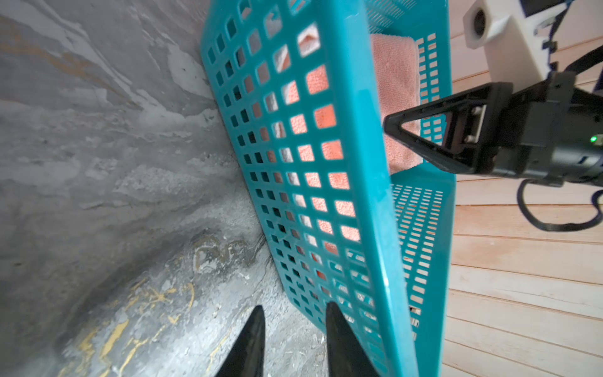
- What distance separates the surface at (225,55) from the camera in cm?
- Roughly 10.4 centimeters from the viewpoint.
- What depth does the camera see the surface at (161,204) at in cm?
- Estimated at 11.0 centimeters.
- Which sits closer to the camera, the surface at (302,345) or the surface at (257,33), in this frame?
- The surface at (257,33) is closer to the camera.
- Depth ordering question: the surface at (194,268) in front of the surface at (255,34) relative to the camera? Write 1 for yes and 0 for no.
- 0
